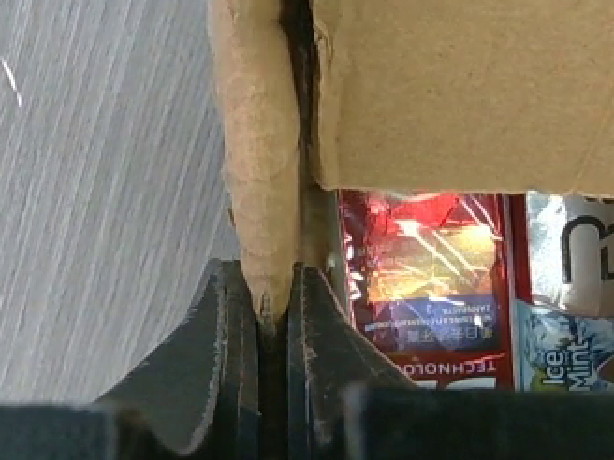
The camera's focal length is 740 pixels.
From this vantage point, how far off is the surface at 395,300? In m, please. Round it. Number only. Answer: 0.25
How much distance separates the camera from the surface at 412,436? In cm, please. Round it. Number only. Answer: 3
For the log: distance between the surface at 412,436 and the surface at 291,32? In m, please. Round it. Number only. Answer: 0.09
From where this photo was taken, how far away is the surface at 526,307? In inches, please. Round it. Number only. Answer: 10
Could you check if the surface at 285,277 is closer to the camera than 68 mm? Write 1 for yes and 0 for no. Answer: 0
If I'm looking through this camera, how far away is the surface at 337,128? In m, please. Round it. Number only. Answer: 0.14
